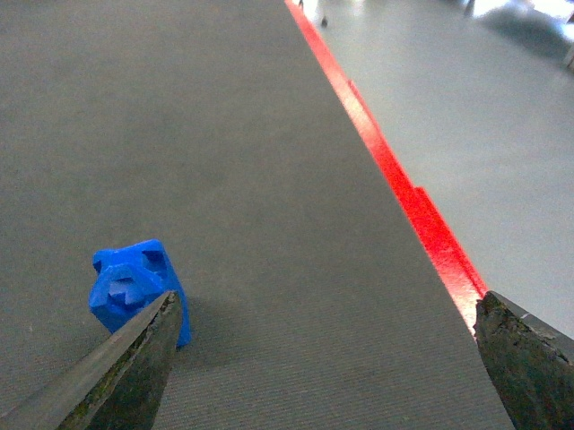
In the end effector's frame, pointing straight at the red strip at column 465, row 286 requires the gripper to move down.
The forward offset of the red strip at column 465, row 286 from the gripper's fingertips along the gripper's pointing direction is 0.170 m.
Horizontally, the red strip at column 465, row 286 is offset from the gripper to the right.
